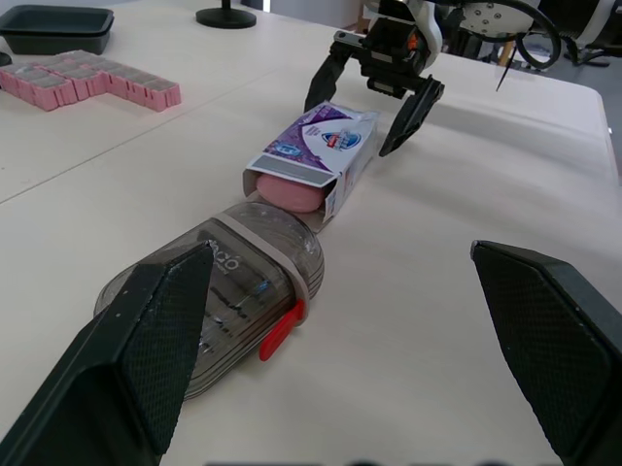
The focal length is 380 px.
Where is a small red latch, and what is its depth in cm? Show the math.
Position in the image: (273, 340)
Edge pixels: (259, 357), (303, 303)
Size in the image = sqrt((303 - 259)^2 + (357 - 303)^2) = 70 px
Physical size ≈ 3.4 cm
Distance from the camera = focal length * physical size / size in the image = 380 * 3.4 / 70 = 18.5 cm
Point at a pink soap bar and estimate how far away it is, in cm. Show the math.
Position in the image: (298, 198)
Edge pixels: (256, 186), (321, 204)
Size in the image = sqrt((321 - 256)^2 + (204 - 186)^2) = 67 px
Physical size ≈ 4.7 cm
Distance from the camera = focal length * physical size / size in the image = 380 * 4.7 / 67 = 26.7 cm
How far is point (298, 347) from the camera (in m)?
0.202
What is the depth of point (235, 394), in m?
0.179
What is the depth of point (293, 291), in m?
0.190
